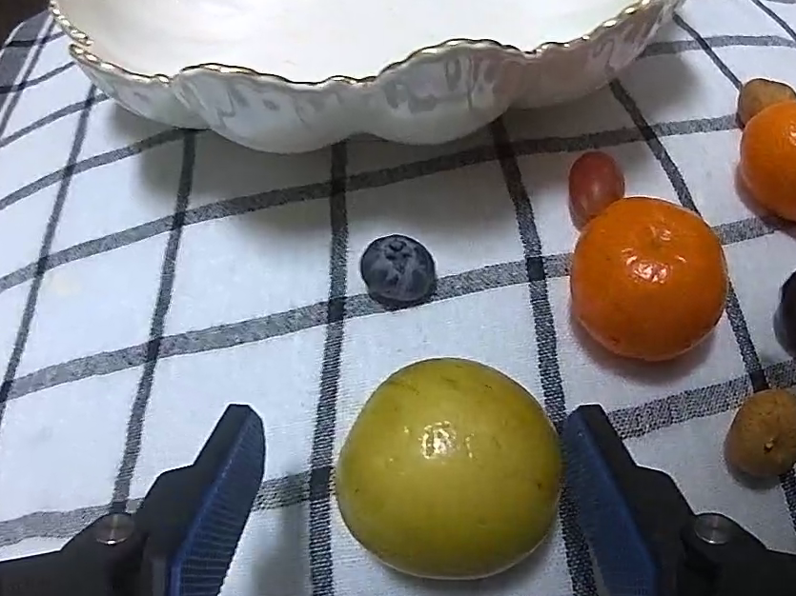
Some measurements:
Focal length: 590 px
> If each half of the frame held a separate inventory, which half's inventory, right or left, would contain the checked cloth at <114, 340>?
Left
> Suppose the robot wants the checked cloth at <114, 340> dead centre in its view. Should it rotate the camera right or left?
Left
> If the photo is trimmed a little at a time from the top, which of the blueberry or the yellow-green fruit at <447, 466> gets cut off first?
The blueberry
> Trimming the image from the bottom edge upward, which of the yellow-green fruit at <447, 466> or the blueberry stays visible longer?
The blueberry
